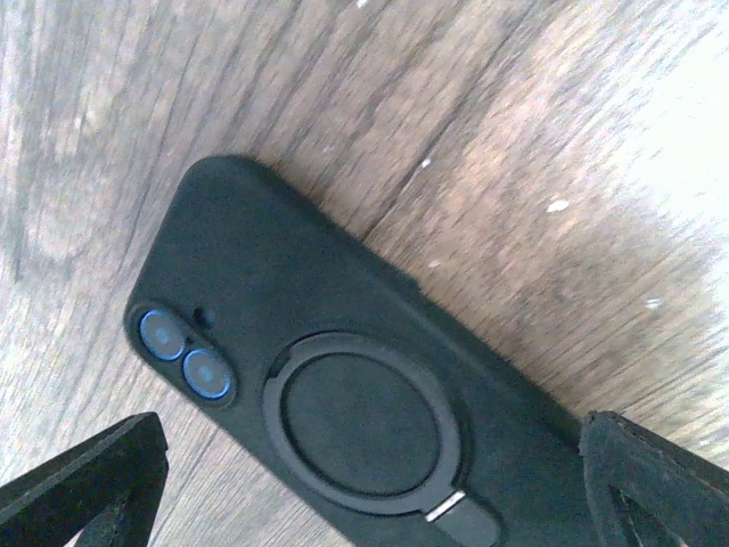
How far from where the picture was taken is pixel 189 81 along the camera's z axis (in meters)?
0.117

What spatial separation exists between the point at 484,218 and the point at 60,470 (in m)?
0.092

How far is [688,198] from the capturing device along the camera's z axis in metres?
0.086

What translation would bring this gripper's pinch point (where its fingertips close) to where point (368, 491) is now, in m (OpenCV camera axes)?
(-0.001, 0.024, 0.027)

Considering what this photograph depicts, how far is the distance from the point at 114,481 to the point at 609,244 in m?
0.105

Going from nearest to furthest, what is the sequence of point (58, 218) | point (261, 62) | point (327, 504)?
1. point (261, 62)
2. point (327, 504)
3. point (58, 218)

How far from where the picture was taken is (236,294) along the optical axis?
0.116 meters

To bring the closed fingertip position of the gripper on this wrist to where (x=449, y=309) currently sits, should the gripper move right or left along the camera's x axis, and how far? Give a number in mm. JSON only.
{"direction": "right", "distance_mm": 19}

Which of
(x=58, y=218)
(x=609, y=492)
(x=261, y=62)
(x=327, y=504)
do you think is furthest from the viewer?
(x=58, y=218)

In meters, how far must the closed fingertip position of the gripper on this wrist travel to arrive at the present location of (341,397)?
0.022

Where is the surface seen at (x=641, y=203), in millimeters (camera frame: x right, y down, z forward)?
(55, -15, 89)

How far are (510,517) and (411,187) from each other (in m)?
0.085

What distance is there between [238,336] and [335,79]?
0.229ft

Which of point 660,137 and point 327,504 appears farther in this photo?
point 327,504

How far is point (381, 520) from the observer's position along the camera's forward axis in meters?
0.125

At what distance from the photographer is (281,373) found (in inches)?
4.64

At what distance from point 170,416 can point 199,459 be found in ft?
0.064

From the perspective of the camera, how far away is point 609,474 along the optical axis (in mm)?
82

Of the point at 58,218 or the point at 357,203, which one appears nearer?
the point at 357,203

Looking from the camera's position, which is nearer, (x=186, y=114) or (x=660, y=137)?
(x=660, y=137)

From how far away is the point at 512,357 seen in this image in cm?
10.9

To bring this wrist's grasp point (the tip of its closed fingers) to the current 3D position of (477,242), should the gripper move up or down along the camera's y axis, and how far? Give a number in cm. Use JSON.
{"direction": "up", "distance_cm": 4.3}

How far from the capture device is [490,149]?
9.6 cm

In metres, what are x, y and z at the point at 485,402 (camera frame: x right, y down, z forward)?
(0.027, 0.029, 0.102)

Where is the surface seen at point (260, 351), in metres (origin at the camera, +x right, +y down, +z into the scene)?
(-0.029, 0.020, 0.119)

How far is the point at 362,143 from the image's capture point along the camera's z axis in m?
0.106

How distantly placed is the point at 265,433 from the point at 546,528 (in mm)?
77
